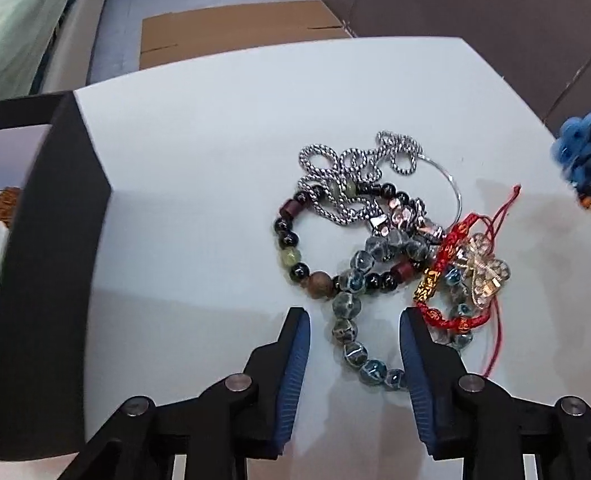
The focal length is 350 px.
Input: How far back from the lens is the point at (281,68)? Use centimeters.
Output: 19.7 centimeters or so.
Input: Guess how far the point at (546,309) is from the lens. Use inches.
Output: 5.5 inches.
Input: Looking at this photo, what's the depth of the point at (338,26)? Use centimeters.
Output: The camera is 101.5 centimeters from the point at (338,26).
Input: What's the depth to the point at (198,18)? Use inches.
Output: Depth: 38.2 inches.
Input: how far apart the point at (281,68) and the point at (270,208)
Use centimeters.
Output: About 10.3 centimeters apart.
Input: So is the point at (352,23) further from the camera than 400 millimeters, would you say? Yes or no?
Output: Yes.
